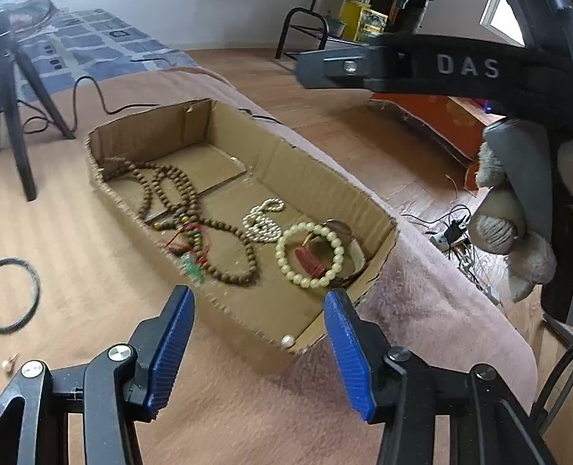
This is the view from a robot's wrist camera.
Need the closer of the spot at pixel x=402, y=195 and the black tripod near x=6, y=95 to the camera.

The black tripod near x=6, y=95

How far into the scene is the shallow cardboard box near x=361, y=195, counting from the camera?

28.1 centimetres

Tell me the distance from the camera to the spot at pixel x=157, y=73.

48.1 centimetres

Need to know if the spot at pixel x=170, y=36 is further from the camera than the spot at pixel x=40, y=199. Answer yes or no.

Yes

